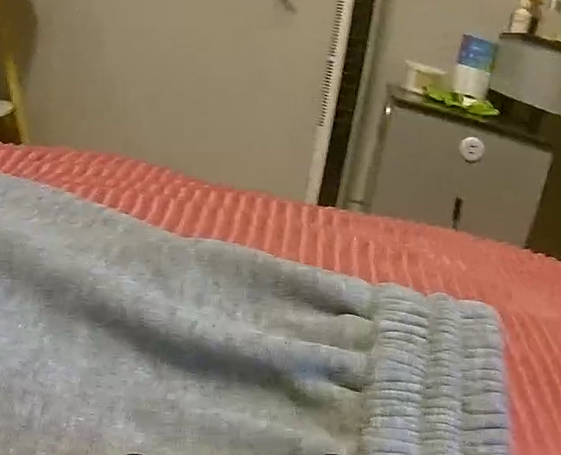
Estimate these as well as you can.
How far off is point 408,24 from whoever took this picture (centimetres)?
Estimated at 167.2 cm.
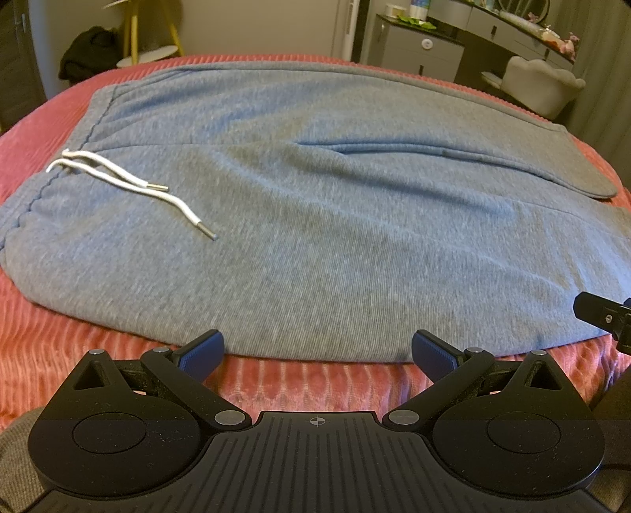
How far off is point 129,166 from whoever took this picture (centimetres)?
Estimated at 24.5 cm.
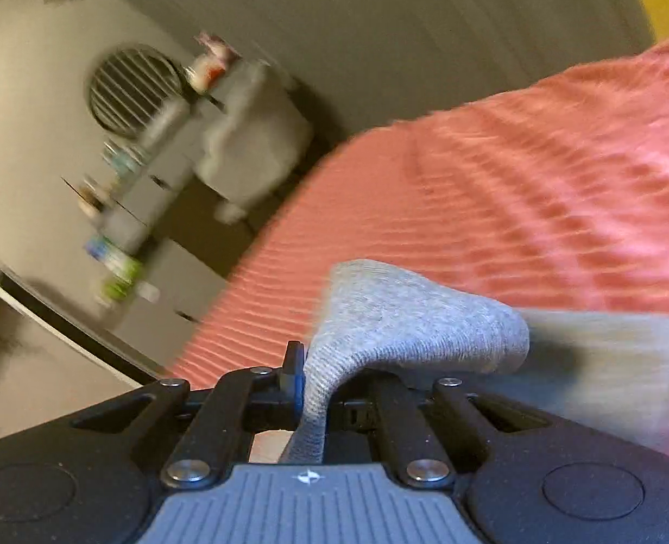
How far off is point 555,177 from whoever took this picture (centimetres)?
Estimated at 28.2 cm.
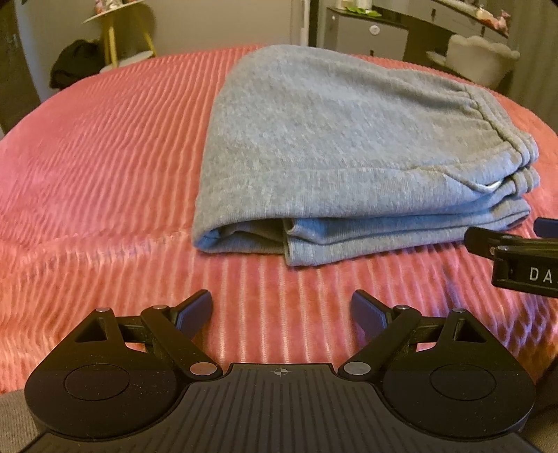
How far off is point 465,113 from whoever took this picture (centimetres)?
Estimated at 22.1 cm.
